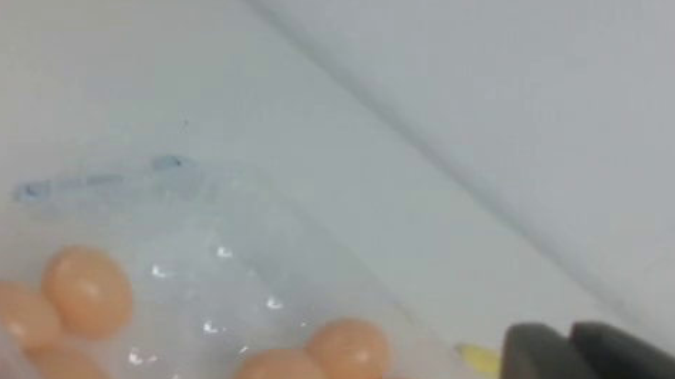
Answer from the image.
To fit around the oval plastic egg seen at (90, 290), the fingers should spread 41 millimeters.
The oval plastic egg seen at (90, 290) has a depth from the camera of 437 millimeters.
